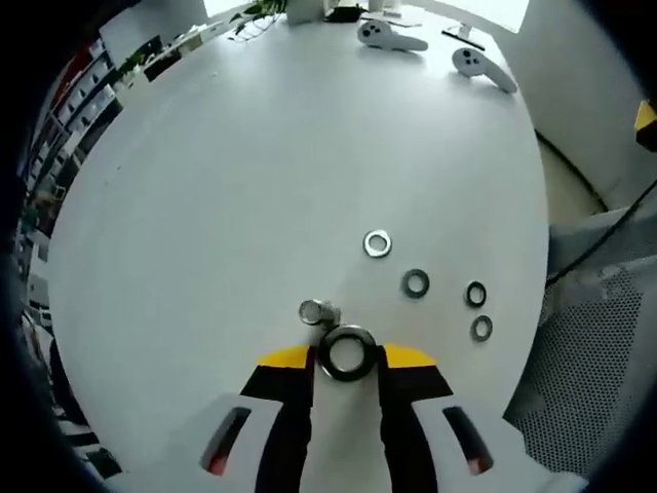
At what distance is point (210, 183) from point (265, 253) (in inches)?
3.80

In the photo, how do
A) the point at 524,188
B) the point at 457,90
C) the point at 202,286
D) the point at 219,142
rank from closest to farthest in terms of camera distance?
1. the point at 202,286
2. the point at 524,188
3. the point at 219,142
4. the point at 457,90

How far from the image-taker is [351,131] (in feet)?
0.597

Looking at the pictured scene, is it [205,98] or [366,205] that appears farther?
[205,98]

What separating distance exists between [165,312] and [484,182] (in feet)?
0.991

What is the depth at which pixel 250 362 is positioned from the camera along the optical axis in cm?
12.2

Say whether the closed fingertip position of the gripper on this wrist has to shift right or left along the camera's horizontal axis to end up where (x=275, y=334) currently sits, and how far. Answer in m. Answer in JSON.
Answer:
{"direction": "left", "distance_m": 0.041}

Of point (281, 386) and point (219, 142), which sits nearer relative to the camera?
point (281, 386)

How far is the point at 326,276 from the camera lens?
0.140 m

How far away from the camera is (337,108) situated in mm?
196

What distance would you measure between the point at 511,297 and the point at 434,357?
80 millimetres

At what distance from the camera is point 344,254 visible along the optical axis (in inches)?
5.68

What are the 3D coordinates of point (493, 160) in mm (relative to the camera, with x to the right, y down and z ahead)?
(157, -94, 173)

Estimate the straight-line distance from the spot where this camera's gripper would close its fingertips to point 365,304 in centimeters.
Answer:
2.6

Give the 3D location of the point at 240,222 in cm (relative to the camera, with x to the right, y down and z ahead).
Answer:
(-7.9, -2.2, 15.4)

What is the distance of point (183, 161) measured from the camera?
0.600 feet

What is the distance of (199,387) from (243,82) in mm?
386

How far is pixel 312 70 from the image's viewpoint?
0.234 metres

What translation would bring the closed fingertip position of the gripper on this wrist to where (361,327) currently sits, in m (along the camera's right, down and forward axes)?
(0.014, -0.003, 0.005)

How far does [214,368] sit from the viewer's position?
12.0cm

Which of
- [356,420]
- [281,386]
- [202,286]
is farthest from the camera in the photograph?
[202,286]

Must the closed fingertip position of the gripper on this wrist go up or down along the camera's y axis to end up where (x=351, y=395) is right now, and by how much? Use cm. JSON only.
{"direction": "down", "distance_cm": 4.0}

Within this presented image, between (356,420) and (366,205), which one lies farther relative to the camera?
(366,205)

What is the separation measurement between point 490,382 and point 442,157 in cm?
19.3

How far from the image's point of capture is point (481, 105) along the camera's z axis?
0.210 metres

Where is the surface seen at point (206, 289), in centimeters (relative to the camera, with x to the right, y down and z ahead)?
(-10.1, 2.8, 13.8)

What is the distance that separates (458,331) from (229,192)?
20.7cm
